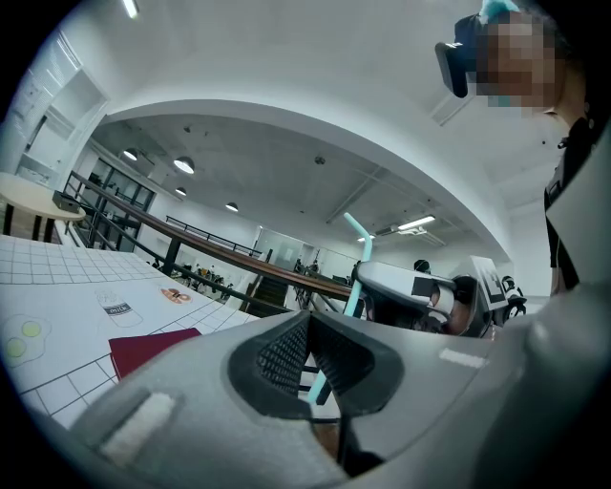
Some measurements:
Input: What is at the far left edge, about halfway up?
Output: It is a round, light-topped table with dark legs.
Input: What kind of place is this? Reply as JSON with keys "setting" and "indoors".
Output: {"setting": "large white room with railings", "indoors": true}
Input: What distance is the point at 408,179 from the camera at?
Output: Looking through the camera, the point at 408,179 is about 116.8cm away.
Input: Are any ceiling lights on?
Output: Yes, several ceiling lights are on.
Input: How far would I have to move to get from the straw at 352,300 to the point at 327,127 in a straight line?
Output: A straight line from the straw at 352,300 to the point at 327,127 would be 130.5cm long.
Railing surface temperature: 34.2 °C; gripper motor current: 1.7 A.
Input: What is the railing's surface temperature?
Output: 34.2 °C
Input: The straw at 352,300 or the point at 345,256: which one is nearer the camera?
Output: Between the point at 345,256 and the straw at 352,300, the nearer to the camera turns out to be the straw at 352,300.
